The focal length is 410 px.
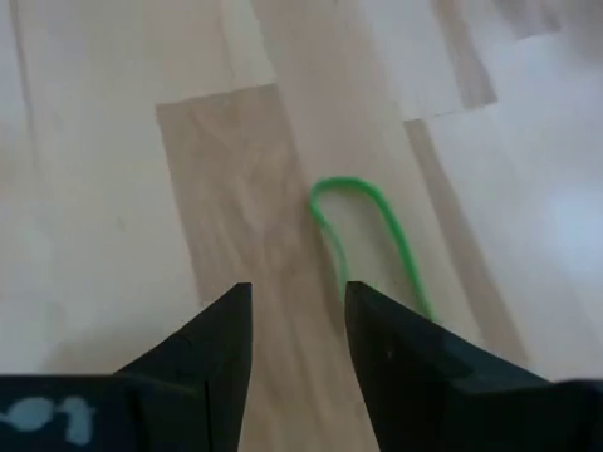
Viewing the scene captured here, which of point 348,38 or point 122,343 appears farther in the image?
point 348,38

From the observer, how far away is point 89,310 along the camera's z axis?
4.87 inches

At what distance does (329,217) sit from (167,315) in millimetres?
65

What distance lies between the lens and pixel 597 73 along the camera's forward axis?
0.187 meters

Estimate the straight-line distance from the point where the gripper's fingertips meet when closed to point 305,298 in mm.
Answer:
29

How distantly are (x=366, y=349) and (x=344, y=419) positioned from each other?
0.176ft

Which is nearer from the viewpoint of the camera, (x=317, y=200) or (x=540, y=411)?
(x=540, y=411)

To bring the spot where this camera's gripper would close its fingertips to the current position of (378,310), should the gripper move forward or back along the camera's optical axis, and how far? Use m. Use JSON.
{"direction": "back", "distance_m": 0.022}

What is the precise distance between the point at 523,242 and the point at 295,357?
9.6 cm

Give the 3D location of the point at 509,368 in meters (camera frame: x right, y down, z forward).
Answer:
(0.032, 0.022, 0.065)

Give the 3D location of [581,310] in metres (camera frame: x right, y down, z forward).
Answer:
(0.103, 0.031, 0.158)

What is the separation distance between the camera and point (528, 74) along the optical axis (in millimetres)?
180

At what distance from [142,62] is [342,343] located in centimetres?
12.5

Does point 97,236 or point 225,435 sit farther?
point 97,236

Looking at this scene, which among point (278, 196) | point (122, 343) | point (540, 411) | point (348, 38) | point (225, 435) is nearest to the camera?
point (540, 411)

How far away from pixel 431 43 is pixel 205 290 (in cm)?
13.6

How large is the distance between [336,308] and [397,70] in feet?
0.323

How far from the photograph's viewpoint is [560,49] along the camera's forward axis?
7.33 inches

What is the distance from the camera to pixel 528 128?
0.173m

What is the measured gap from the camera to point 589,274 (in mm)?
162

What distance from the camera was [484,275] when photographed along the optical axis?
0.154 m

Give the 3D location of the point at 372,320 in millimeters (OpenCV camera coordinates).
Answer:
(15, 20, 87)

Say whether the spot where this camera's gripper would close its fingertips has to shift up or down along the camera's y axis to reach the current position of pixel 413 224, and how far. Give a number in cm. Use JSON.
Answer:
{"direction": "up", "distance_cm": 2.1}

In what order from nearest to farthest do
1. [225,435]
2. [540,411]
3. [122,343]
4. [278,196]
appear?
1. [540,411]
2. [225,435]
3. [122,343]
4. [278,196]

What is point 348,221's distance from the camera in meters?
0.148

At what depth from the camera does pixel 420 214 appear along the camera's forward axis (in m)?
0.154

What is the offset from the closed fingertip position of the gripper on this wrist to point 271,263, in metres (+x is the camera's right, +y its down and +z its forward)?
(-0.011, -0.008, 0.029)
